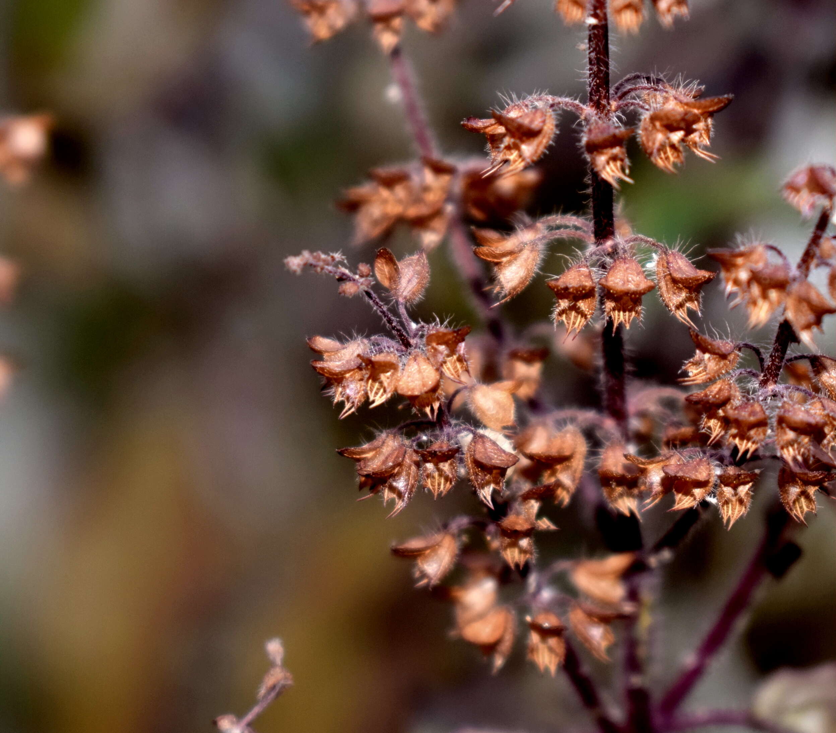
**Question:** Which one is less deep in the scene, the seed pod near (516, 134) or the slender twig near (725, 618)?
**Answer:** The seed pod.

